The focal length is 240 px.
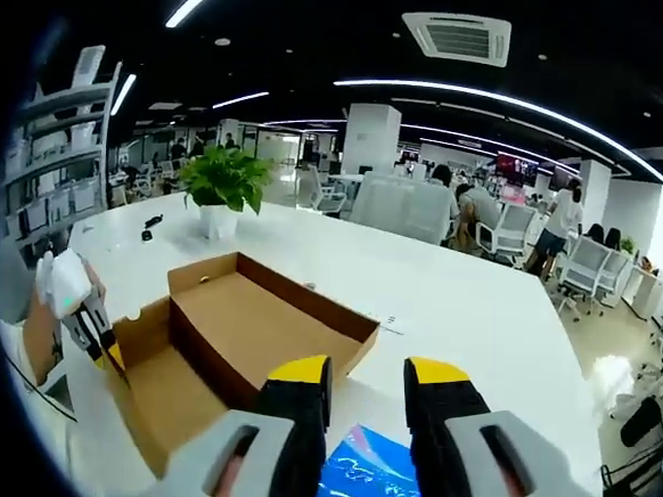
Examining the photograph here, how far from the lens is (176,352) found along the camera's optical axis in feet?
1.05

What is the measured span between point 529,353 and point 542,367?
0.05 metres

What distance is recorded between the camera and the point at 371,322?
0.969 ft

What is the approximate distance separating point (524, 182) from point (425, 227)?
260.1cm

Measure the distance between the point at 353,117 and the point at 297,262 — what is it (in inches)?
216.10

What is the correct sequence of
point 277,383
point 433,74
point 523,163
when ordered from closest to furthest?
point 277,383, point 523,163, point 433,74

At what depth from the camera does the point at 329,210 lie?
298.5 centimetres

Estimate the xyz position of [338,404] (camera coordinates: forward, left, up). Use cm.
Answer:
(28.4, -0.4, -21.7)

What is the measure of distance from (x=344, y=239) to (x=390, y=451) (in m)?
0.80

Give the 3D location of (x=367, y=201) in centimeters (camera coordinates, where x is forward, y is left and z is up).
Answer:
(114.4, -17.3, 23.1)

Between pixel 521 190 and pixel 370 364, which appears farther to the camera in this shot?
pixel 521 190

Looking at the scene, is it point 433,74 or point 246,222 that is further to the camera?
point 433,74

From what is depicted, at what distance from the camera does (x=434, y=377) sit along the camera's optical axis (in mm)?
80

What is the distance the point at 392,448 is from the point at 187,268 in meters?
0.38

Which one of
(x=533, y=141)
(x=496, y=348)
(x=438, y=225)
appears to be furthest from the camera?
(x=533, y=141)

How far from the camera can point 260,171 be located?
764 millimetres

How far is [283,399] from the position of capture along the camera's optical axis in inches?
2.86

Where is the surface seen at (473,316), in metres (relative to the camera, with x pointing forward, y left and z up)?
(0.486, -0.336, -0.165)

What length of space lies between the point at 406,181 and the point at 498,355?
0.88 m

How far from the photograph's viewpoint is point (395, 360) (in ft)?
1.21

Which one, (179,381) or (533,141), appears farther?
(533,141)

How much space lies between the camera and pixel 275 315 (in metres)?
0.34

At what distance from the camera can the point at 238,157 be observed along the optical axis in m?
0.73
